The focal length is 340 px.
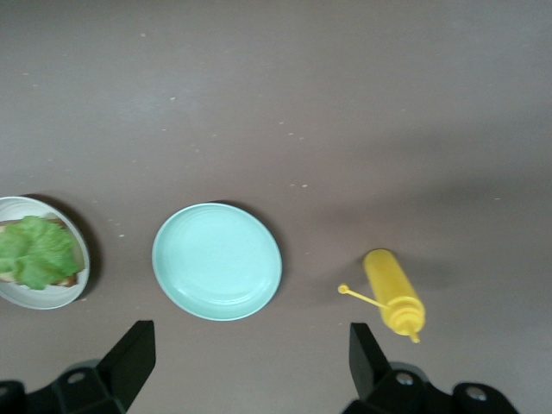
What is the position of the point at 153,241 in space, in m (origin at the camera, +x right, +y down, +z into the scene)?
(-0.202, 0.054, 0.539)

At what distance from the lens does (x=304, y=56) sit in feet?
1.44

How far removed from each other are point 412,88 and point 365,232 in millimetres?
211

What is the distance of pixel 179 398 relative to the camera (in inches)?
24.89

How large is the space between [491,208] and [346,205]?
0.21 metres

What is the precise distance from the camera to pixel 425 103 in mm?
444

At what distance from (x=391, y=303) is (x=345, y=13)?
0.36 metres

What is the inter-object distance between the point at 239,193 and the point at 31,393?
0.41 metres

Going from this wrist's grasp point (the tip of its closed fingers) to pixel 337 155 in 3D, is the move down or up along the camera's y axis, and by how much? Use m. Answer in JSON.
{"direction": "up", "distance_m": 0.134}

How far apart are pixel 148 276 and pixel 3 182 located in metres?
0.27

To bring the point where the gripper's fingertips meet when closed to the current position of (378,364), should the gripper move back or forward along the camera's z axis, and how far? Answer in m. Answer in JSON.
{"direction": "back", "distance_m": 0.049}

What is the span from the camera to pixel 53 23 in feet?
1.49

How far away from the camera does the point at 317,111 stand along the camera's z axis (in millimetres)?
458

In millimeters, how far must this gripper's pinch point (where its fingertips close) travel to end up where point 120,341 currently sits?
62

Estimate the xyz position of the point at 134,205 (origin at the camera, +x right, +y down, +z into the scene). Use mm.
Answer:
(-225, -4, 523)

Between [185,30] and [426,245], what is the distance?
459mm

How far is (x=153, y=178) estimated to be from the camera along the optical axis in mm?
507

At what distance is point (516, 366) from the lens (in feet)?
1.80

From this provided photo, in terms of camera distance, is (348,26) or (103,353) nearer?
(348,26)

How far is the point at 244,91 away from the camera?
1.505 ft

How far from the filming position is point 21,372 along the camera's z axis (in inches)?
25.44

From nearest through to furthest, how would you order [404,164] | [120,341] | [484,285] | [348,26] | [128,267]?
[120,341]
[348,26]
[404,164]
[484,285]
[128,267]

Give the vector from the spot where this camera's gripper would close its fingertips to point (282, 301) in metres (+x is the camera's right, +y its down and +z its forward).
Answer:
(0.018, 0.094, 0.387)

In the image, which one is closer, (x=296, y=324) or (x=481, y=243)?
(x=481, y=243)

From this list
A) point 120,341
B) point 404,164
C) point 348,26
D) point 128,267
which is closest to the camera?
point 120,341

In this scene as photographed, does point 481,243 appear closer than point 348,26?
No

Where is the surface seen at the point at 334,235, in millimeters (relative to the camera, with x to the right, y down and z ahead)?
(85, 42, 510)
